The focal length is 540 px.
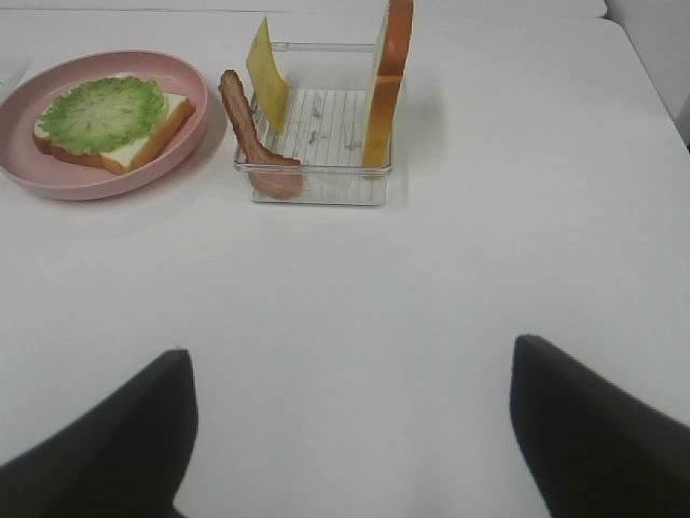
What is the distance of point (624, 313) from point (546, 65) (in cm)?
32.4

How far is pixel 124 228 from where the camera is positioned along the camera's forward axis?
466 millimetres

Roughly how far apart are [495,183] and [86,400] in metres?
0.37

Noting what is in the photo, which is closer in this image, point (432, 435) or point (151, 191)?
point (432, 435)

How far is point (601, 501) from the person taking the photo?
8.5cm

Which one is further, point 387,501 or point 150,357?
point 150,357

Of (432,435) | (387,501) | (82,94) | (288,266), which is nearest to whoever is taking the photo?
(387,501)

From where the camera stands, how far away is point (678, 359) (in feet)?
1.24

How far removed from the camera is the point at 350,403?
1.185 feet

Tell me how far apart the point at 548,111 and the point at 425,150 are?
5.57 inches

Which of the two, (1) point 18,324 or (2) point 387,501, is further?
(1) point 18,324

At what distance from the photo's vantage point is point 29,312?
0.41 meters

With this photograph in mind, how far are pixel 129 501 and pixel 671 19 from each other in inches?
25.48

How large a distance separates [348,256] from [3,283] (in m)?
0.27

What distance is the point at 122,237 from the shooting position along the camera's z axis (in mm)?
459

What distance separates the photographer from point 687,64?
1.718 feet

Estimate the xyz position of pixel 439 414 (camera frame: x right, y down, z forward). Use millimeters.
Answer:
(62, 115, 355)

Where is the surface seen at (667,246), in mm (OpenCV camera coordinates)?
(262, 6, 441)

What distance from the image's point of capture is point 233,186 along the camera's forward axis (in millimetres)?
497

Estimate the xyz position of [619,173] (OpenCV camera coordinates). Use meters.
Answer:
(0.251, -0.060, 0.496)

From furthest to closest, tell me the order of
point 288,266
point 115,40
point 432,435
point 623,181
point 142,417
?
point 115,40
point 623,181
point 288,266
point 432,435
point 142,417

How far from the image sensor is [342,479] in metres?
0.33

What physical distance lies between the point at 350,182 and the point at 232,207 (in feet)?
0.36
